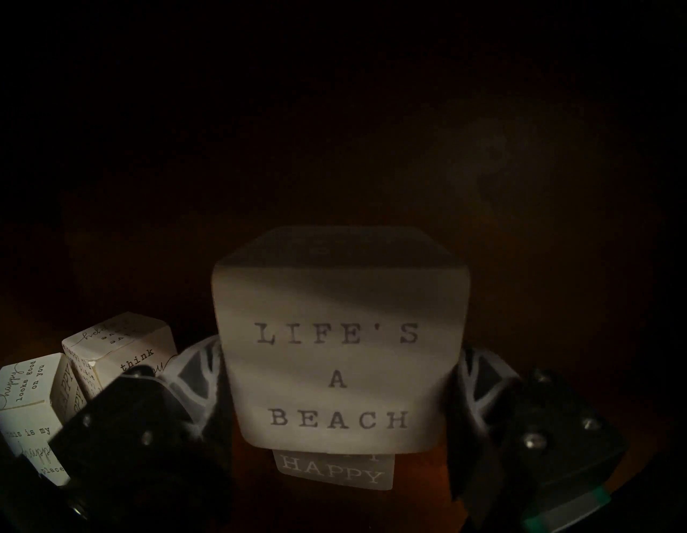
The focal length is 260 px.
* **camera-to-spot at <113, 349> distance:** 17.2 centimeters.
* **lens-to-spot at <96, 313> distance:** 39.0 centimeters.
* **more remote of the spot at <534, 322> and the spot at <258, 476>:** The spot at <534, 322>.
* **depth to the spot at <540, 274>:** 20.6 centimeters.
* **measured depth of the spot at <498, 183>:** 19.9 centimeters.
* **camera depth of the spot at <333, 137>:** 22.4 centimeters.
* **dist the spot at <96, 313> to the spot at <258, 476>:** 44.4 centimeters.
* **line length the spot at <333, 137> to the spot at <498, 183>:** 14.4 centimeters.
